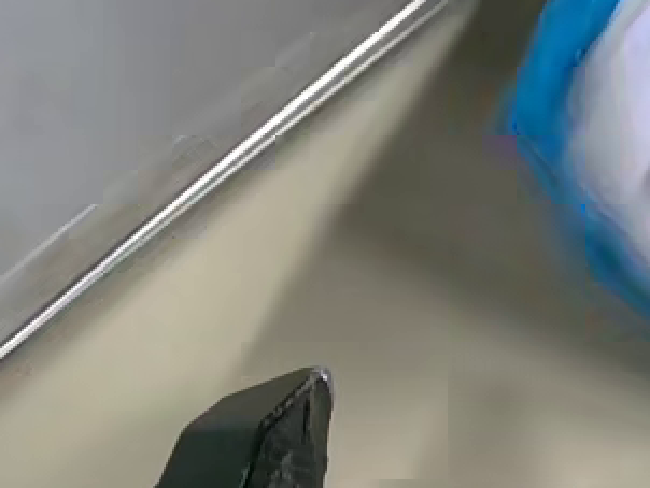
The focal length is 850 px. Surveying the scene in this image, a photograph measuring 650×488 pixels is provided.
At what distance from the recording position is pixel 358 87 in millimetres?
193

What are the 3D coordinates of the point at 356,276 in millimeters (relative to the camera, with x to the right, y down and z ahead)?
(6, 6, 158)

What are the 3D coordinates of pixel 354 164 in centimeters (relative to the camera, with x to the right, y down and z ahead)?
(0.6, -1.6, 17.7)

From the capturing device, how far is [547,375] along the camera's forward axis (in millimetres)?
140

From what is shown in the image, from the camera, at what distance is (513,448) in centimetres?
13.2

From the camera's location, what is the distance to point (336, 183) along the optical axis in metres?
0.174

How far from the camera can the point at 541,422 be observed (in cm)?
13.4

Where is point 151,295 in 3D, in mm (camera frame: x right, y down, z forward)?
(-31, 10, 158)

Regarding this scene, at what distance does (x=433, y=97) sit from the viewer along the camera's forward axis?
0.615 ft

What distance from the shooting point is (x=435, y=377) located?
0.143 metres

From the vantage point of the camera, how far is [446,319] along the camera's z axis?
0.491 feet

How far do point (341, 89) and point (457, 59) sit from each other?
0.091ft

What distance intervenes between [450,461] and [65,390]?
6.4 cm

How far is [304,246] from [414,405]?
0.133 feet

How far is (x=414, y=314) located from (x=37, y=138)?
0.298 ft

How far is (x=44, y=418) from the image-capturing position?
0.463ft
